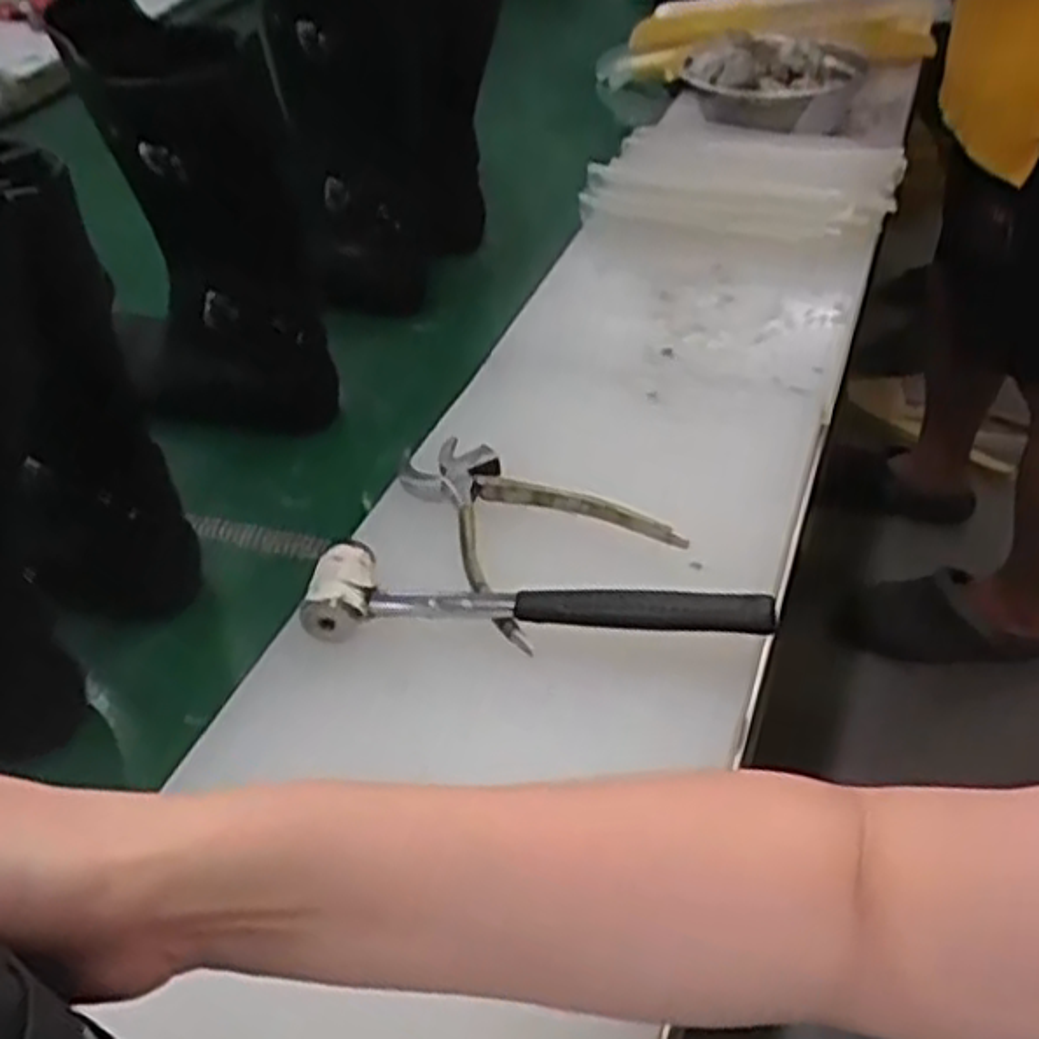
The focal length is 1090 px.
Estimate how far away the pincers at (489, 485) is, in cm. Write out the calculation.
Edges: (402, 461), (532, 653)
Actual span across the view ≈ 13.6 cm
Span in pixels = sqrt((532 - 402)^2 + (653 - 461)^2) = 232 px
Depth = focal length * actual span / span in pixels = 1090 * 13.6 / 232 = 63.9 cm
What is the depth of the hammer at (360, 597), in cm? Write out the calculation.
Edges: (301, 603), (771, 597)
Actual span across the view ≈ 24.4 cm
Span in pixels = sqrt((771 - 301)^2 + (603 - 597)^2) = 470 px
Depth = focal length * actual span / span in pixels = 1090 * 24.4 / 470 = 56.6 cm
